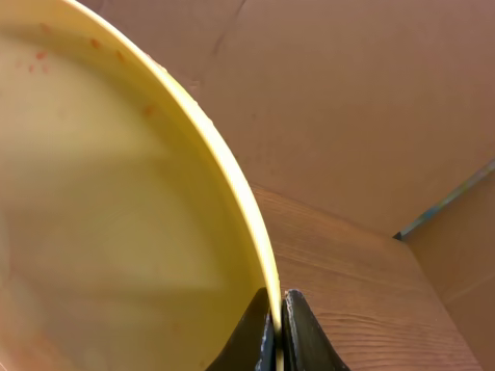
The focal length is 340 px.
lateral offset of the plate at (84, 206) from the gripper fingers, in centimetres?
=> 7.1 to the left
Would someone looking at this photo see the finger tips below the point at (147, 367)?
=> no
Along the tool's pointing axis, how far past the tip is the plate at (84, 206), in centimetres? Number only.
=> 3.7
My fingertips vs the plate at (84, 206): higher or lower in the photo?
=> lower
